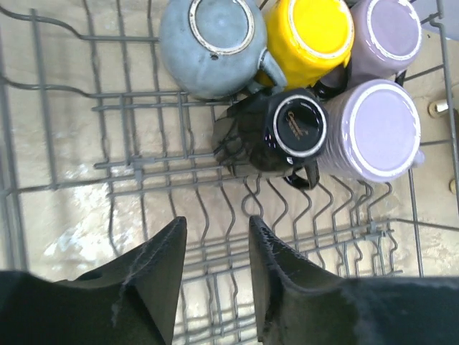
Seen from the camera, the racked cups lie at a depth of 8 in.
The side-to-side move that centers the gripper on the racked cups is 2 in right.
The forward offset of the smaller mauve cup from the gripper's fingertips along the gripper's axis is 8 in.
